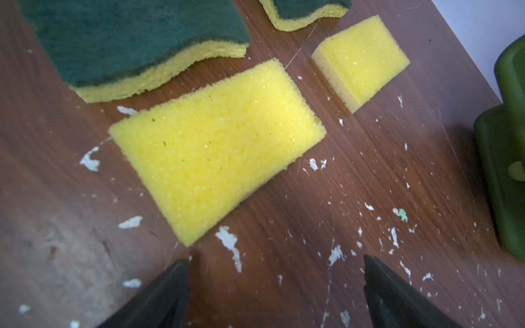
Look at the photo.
- the yellow sponge @ 215,147 horizontal offset from tool tip: left 3.3 cm
- vertical TCP jog to the yellow sponge @ 215,147 in wrist frame: up 4.6 cm
- remaining gripper advance to the yellow sponge @ 215,147: 4.1 cm
